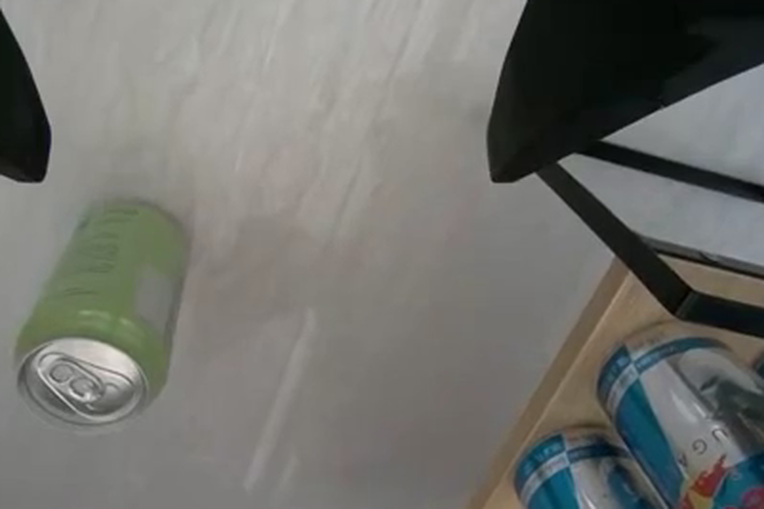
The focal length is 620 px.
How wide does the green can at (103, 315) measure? about 6.6 centimetres
